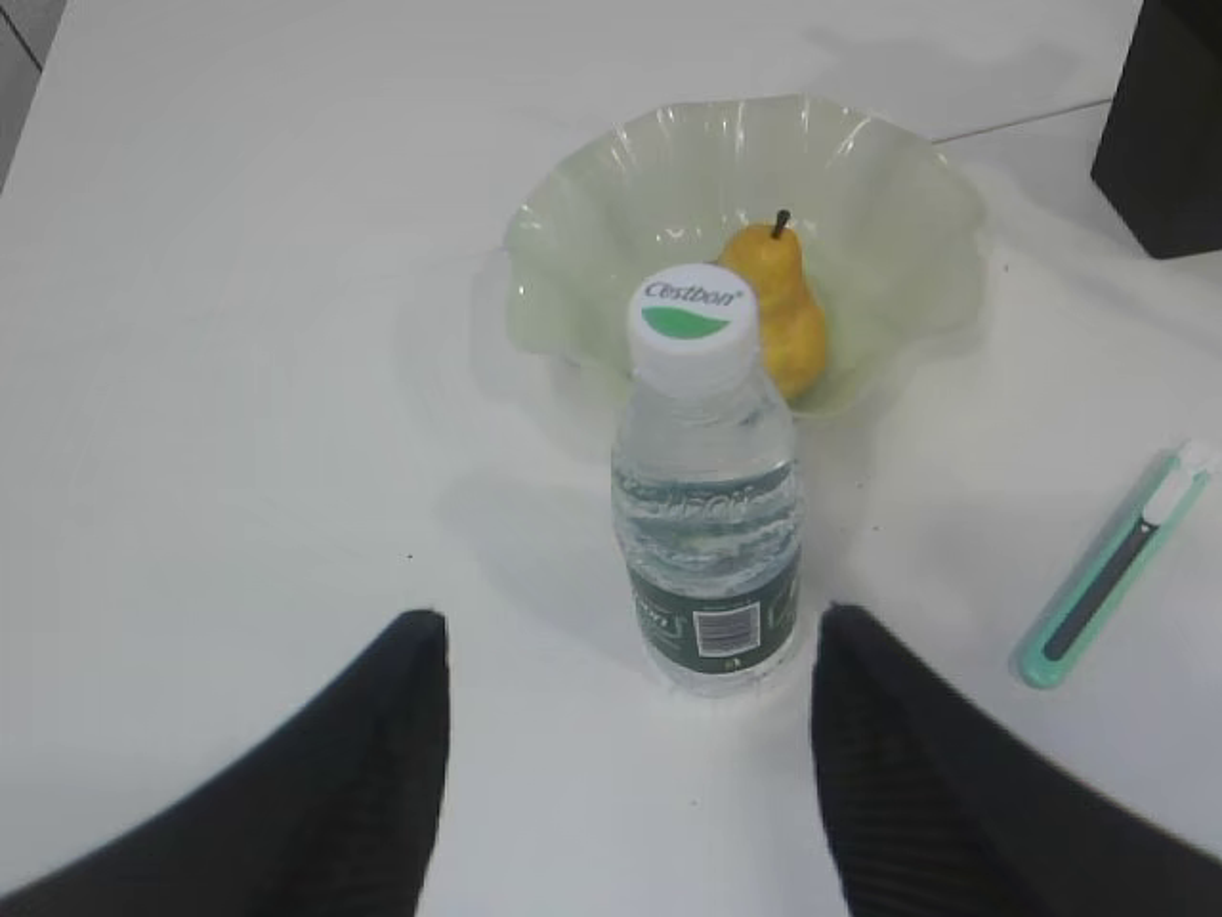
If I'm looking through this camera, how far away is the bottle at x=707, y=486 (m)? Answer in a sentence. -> It's about 0.253 m away.
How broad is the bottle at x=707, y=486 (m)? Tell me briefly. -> Close to 0.053 m.
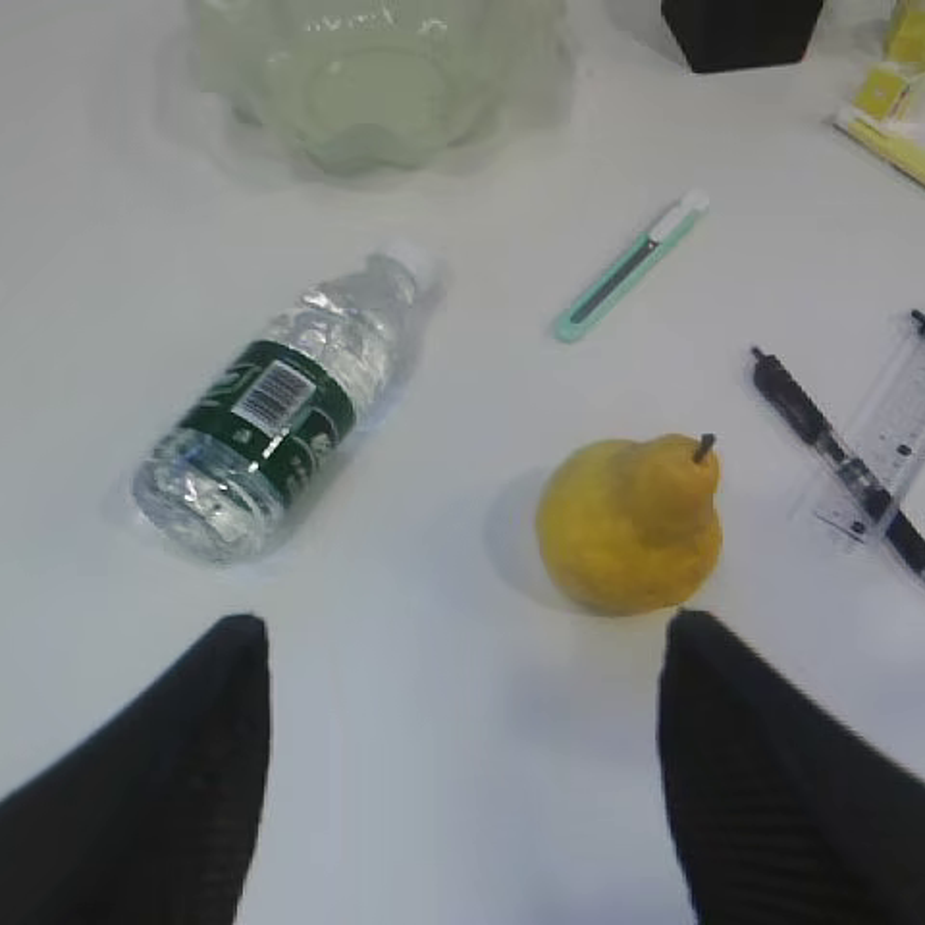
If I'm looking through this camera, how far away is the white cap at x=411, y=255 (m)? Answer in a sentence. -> It's about 0.457 m away.
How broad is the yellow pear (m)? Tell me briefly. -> Close to 0.071 m.
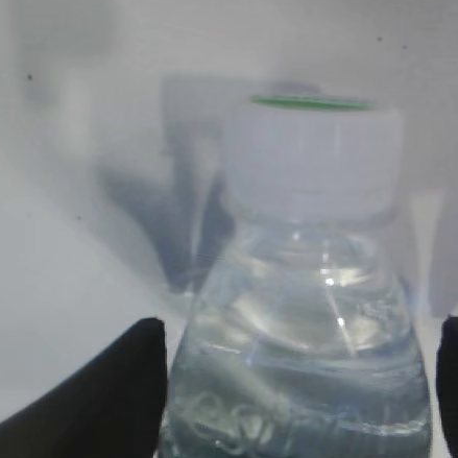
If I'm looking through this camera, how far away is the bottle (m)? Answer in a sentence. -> It's about 0.125 m away.
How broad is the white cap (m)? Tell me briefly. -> Close to 0.029 m.
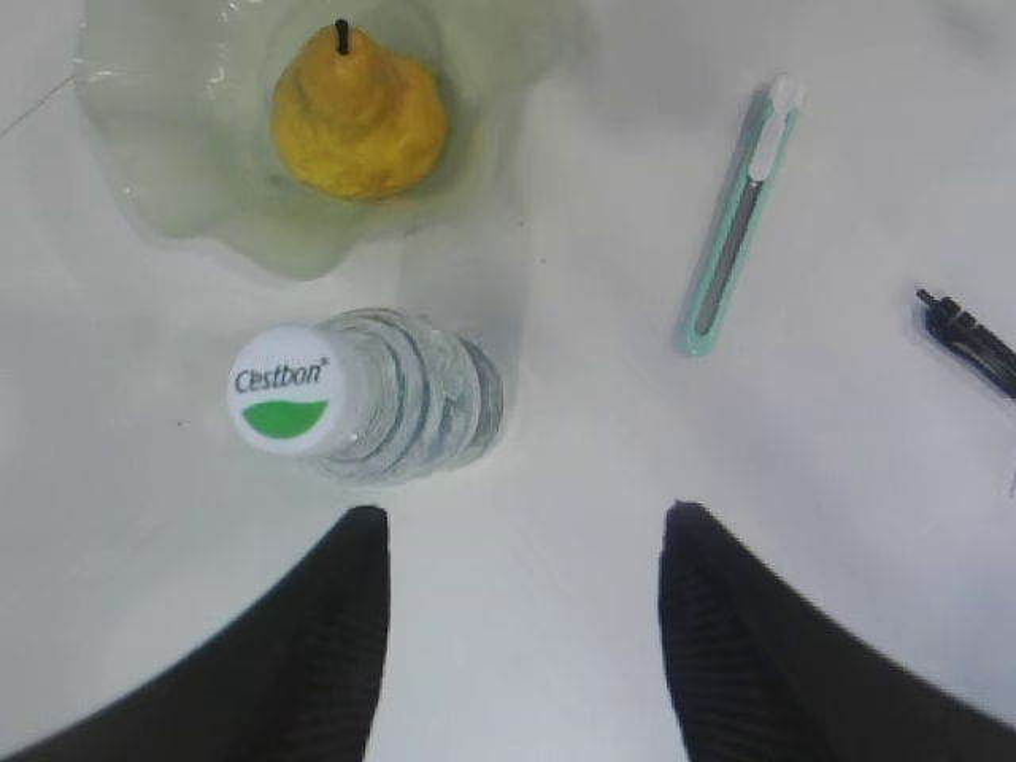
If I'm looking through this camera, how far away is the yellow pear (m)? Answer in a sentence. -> It's about 0.308 m away.
